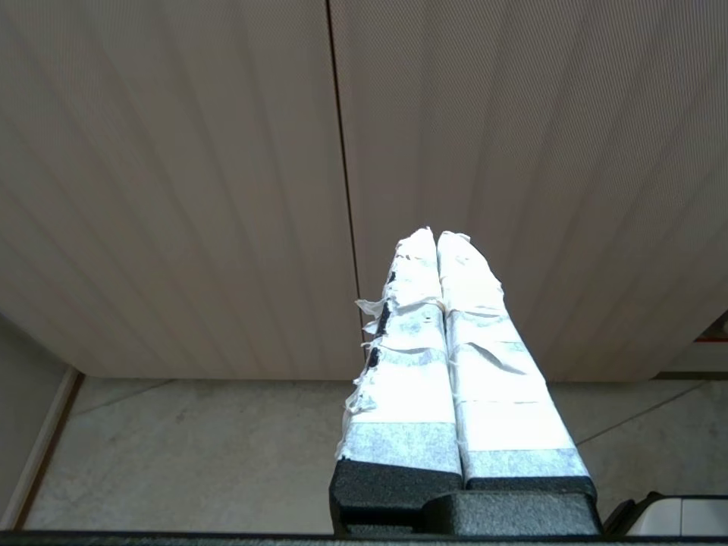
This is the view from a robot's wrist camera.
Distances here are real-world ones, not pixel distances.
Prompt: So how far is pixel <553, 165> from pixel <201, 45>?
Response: 10.0 inches

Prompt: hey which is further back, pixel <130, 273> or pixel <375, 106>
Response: Pixel <130, 273>

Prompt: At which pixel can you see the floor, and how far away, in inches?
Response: <211, 456>, 28.9 inches

